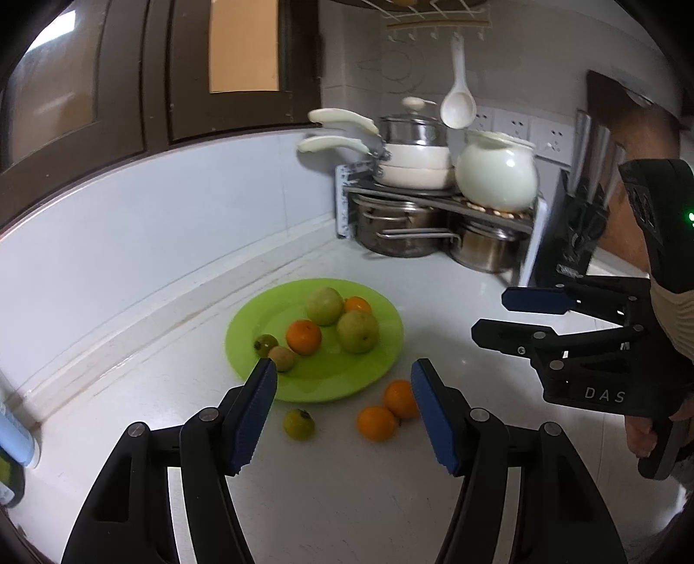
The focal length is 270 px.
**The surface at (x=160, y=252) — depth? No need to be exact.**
roughly 31 cm

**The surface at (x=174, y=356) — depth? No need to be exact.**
roughly 30 cm

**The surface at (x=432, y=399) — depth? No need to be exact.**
roughly 9 cm

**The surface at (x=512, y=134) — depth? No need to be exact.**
roughly 41 cm

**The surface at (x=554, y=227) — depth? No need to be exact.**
roughly 33 cm

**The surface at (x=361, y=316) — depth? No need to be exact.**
roughly 29 cm

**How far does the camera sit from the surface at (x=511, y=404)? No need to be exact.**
roughly 23 cm

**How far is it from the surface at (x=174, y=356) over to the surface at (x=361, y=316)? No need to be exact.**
roughly 26 cm

